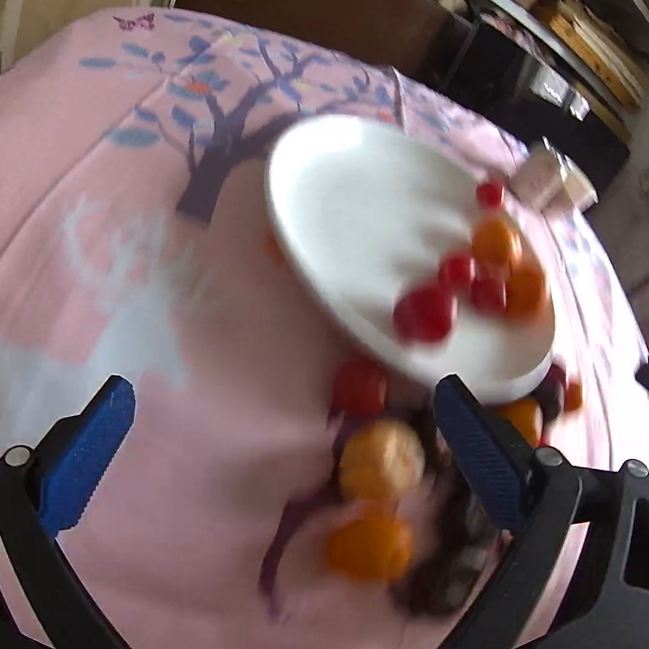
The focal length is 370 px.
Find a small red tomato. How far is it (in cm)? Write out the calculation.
Pixel: (424, 314)
Opposite edges: (425, 283), (425, 342)
Span in pixels = 342 - 283 = 59 px
Real span ≈ 3.1 cm
Distance from the camera = focal length * real span / span in pixels = 370 * 3.1 / 59 = 19.4 cm
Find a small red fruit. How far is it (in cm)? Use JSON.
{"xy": [487, 295], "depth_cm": 23.0}
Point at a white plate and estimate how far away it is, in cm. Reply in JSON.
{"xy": [365, 206], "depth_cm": 27.3}
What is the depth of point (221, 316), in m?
0.187
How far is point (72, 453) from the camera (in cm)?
6.7
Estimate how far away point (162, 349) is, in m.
0.165
